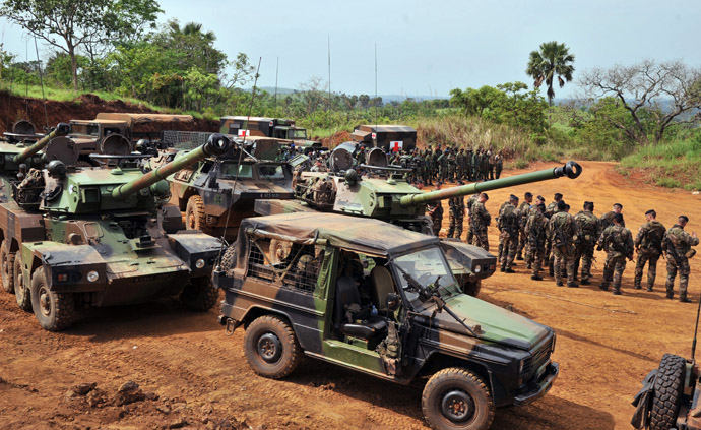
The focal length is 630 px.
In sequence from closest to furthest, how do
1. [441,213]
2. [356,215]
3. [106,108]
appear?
[356,215]
[441,213]
[106,108]

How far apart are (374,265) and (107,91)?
32.8 meters

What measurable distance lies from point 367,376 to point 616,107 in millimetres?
31343

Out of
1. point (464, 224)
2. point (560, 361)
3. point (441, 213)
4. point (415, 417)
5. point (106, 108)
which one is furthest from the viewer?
point (106, 108)

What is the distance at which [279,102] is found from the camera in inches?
2116

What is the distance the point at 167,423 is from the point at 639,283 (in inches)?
404

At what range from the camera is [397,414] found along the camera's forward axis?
6.54 metres

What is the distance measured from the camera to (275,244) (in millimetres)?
7449

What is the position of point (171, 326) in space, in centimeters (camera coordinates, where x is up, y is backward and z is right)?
(-162, -919, -260)

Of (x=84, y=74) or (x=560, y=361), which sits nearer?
(x=560, y=361)

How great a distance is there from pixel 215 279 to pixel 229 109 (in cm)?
3341

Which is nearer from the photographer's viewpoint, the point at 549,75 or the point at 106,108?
the point at 106,108

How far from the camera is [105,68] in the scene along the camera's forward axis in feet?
117

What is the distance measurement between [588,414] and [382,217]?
201 inches

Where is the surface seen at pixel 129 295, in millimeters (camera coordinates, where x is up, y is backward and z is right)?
(-1130, -8914, -3111)

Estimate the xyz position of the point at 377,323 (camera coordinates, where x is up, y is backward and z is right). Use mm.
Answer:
(-1134, -6605, 281)

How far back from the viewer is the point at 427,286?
671cm

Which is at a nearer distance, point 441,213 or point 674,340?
point 674,340

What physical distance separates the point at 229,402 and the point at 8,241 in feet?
19.4

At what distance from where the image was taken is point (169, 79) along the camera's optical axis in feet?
119

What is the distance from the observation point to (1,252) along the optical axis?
1095 cm

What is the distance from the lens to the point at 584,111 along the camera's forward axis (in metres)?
41.0

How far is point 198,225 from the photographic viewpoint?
46.6ft
